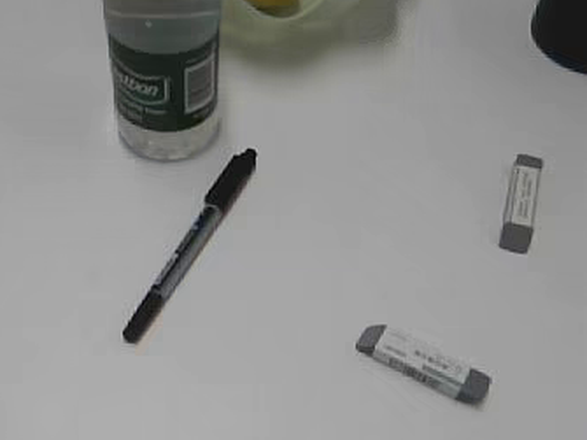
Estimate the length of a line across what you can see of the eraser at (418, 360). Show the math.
Actual span ~ 6.5 cm
Opposite edges: (363, 332), (485, 394)
Span in the image = sqrt((485 - 363)**2 + (394 - 332)**2) = 137 px
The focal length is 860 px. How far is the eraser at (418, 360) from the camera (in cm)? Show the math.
Depth = focal length * actual span / span in the image = 860 * 6.5 / 137 = 40.8 cm
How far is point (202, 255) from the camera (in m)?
0.454
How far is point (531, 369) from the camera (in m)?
0.426
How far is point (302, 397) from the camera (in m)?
0.410
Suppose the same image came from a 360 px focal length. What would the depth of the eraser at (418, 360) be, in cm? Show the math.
Depth = focal length * actual span / span in the image = 360 * 6.5 / 137 = 17.1 cm
